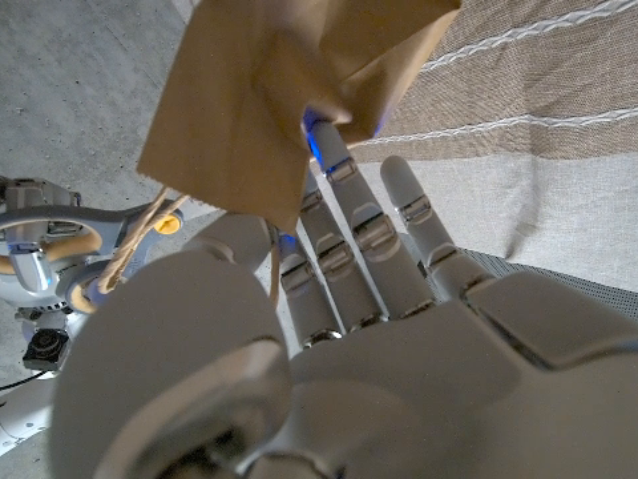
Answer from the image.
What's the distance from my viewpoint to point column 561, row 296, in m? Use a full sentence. The estimated depth of point column 561, row 296 from the camera is 0.062 m.
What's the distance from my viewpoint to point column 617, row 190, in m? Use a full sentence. The estimated depth of point column 617, row 190 from the camera is 0.380 m.
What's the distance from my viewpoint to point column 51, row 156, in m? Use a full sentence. The estimated depth of point column 51, row 156 from the camera is 0.669 m.
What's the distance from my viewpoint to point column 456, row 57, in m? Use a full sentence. The estimated depth of point column 456, row 57 from the camera is 0.406 m.
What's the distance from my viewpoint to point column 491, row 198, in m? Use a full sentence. The estimated depth of point column 491, row 198 from the camera is 0.539 m.
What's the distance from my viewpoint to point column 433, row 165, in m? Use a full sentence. The estimated depth of point column 433, row 165 from the camera is 0.575 m.
